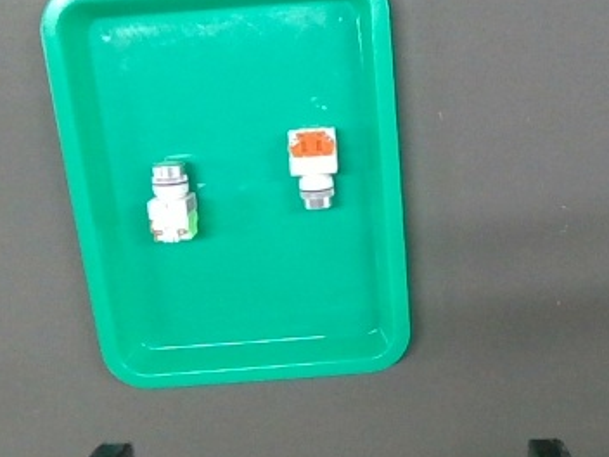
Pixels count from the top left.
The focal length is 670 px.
<question>Need depth of the spot at pixel (447,350) from the camera.</question>
<answer>Approx. 0.594 metres.</answer>
<question>Does the spot at pixel (376,336) lie beyond 0.3 metres of the camera?</question>
<answer>Yep.</answer>
<question>If I'm looking through this camera, how far away is the spot at pixel (454,255)?</question>
<answer>Approx. 0.572 metres.</answer>
<question>does the spot at pixel (125,338) sit further than 0.79 metres away from the lens</question>
<answer>Nope.</answer>
<question>What's the as-the-crow-flies distance from the spot at pixel (447,350) to the spot at pixel (454,255)?</question>
<answer>Approx. 0.090 metres.</answer>
<question>What's the z-distance of the spot at pixel (184,241) from the camera?</question>
<answer>Approx. 0.588 metres.</answer>
<question>what depth is the spot at pixel (275,104) at</question>
<answer>Approx. 0.552 metres.</answer>
